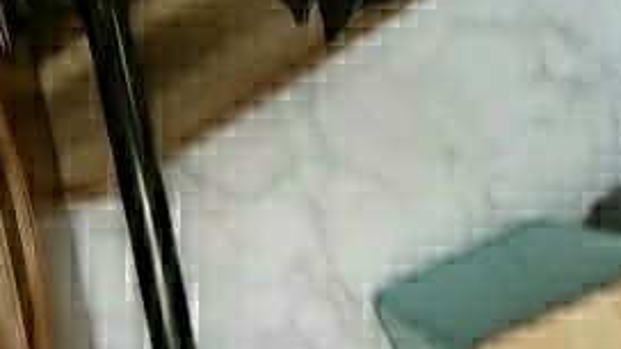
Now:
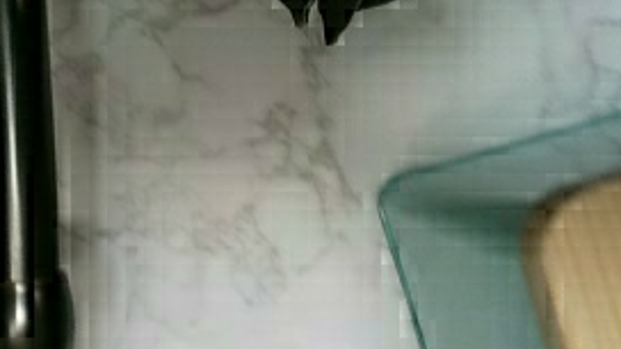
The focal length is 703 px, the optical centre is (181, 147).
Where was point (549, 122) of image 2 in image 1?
[471, 240]
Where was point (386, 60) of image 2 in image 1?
[366, 213]
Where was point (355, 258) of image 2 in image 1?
[364, 343]
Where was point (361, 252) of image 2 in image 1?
[368, 338]
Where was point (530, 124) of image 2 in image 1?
[460, 243]
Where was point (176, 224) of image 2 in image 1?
[246, 337]
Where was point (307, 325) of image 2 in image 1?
out of view
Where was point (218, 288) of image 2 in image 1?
out of view
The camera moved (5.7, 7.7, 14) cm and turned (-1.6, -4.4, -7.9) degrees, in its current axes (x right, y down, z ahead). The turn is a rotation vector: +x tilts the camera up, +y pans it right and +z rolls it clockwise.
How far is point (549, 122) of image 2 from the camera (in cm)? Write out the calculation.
Same point in image 1: (471, 240)
Lens distortion: small
With the camera's turn undone = (471, 240) rotated by (1.6, 4.4, 7.9) degrees = (520, 267)
Parallax in y = 267 − 122 = 145 px
Pixels from centre = 267 − 147 = 120 px
Depth = (focal length × move down − pixels from centre × move ahead) ÷ parallax = (703 × 7.7 − 120 × 14) ÷ 145 = (5413.1 − 1680) ÷ 145 = 3733.1 ÷ 145 = 25.7 cm
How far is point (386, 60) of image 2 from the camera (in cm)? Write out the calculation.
Same point in image 1: (366, 213)
Lens distortion: small
With the camera's turn undone = (366, 213) rotated by (1.6, 4.4, 7.9) degrees = (414, 224)
Parallax in y = 224 − 60 = 164 px
Pixels from centre = 224 − 147 = 77 px
Depth = (focal length × move down − pixels from centre × move ahead) ÷ parallax = (703 × 7.7 − 77 × 14) ÷ 164 = (5413.1 − 1078) ÷ 164 = 4335.1 ÷ 164 = 26.4 cm
